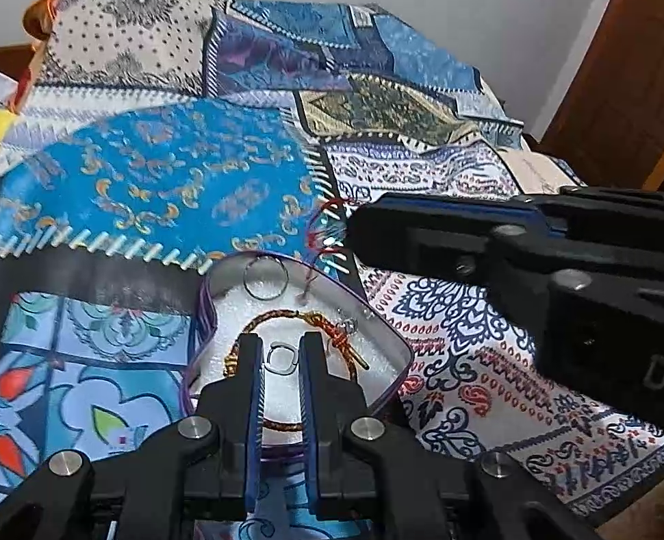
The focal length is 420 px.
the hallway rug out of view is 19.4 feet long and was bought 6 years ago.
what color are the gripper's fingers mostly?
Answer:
mostly black
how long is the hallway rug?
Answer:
the hallway rug is 19.4 feet long.
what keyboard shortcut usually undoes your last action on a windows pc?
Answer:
ctrl + z
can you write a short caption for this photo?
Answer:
a robot gripper reaches into an open box of jewelry on a patchwork bedspread.
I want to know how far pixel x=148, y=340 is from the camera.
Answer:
0.183 meters
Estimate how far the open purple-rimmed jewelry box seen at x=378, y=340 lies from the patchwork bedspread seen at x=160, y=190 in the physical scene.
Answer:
0.161 meters
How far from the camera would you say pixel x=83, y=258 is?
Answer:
0.186 meters
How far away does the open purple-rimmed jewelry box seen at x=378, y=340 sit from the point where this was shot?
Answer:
0.193 meters
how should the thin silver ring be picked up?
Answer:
gently, by its band
